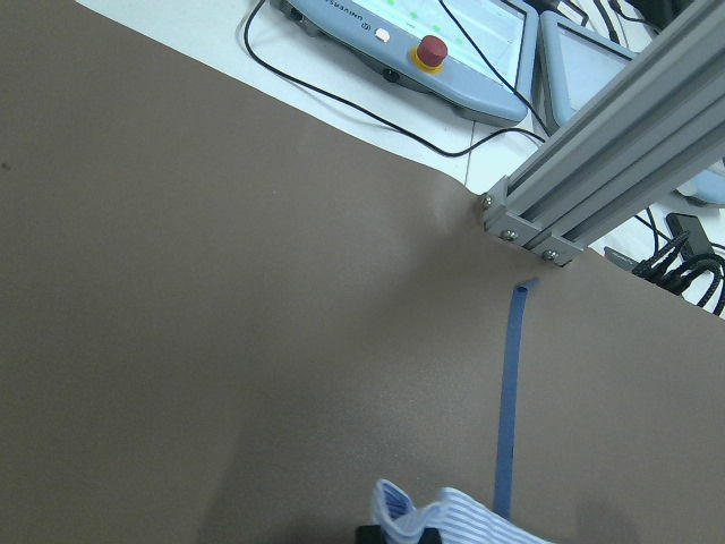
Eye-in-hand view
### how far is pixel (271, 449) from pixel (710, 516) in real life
about 0.275 meters

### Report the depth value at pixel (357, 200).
about 0.315 meters

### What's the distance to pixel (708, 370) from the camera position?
about 0.378 meters

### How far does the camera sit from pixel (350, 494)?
about 0.236 meters

